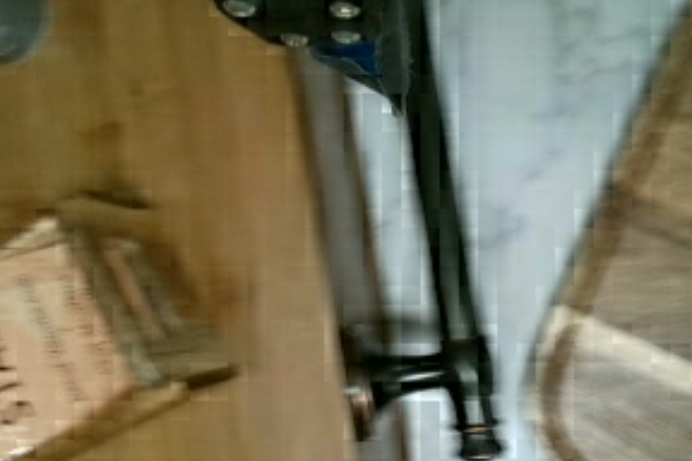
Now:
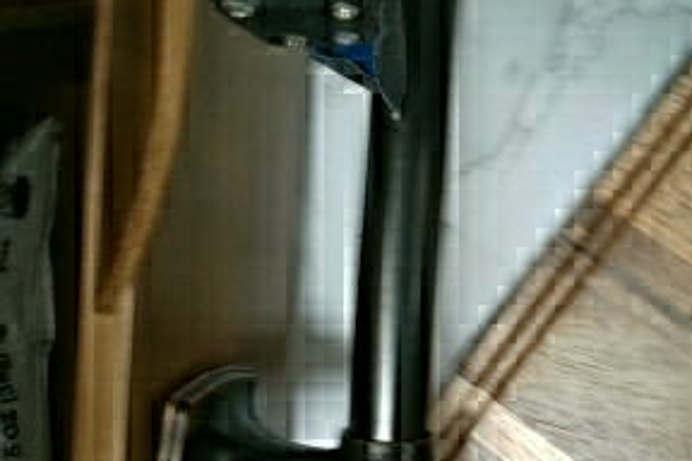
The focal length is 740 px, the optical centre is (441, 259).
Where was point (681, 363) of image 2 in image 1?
[690, 269]
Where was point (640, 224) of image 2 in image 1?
[646, 191]
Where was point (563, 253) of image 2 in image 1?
[603, 217]
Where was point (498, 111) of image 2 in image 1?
[545, 144]
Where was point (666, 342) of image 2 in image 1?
[678, 258]
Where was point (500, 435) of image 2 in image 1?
[595, 336]
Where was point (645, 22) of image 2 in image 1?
[622, 75]
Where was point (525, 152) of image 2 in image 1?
[567, 165]
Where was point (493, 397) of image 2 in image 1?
[585, 313]
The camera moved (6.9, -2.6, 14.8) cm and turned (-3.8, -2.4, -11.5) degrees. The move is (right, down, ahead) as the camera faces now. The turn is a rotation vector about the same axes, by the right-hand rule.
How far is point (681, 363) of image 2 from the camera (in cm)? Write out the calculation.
In image 1: (690, 269)
Lens distortion: small
Without the rotation = (690, 269) rotated by (3.8, 2.4, 11.5) degrees = (722, 273)
Parallax in y = 273 - 363 = -90 px
Pixels from centre = 273 - 259 = 14 px
Depth = (focal length * move down - pixels from centre * move ahead) / parallax = (740 * (-2.6) - 14 * 14.8) / (-90) = (-1924 - 207.2) / (-90) = -2131.2 / (-90) = 23.7 cm
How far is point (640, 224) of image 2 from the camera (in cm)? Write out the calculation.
In image 1: (646, 191)
Lens distortion: small
Without the rotation = (646, 191) rotated by (3.8, 2.4, 11.5) degrees = (696, 187)
Parallax in x = 696 - 640 = 56 px
Pixels from centre = 696 - 441 = 255 px
Depth = (focal length * move right - pixels from centre * move ahead) / parallax = (740 * 6.9 - 255 * 14.8) / 56 = (5106 - 3774) / 56 = 1332 / 56 = 23.8 cm
